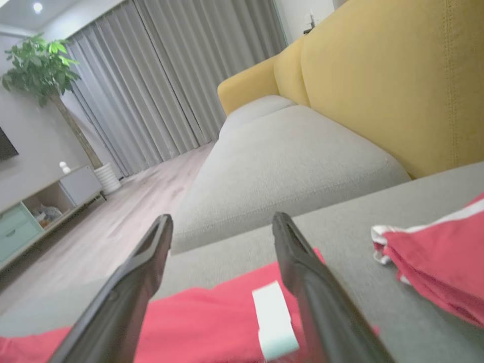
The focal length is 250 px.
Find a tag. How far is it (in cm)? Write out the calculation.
Location: (274, 318)
Endpoints: (258, 325), (290, 315)
Apparent size = √((290 - 258)² + (325 - 315)²) = 34 px
Actual size ≈ 2.5 cm
Depth = focal length × actual size / apparent size = 250 × 2.5 / 34 = 18.4 cm
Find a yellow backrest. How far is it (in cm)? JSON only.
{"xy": [426, 75], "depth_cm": 40.7}
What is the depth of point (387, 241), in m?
0.209
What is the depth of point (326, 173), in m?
0.514
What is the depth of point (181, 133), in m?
3.645
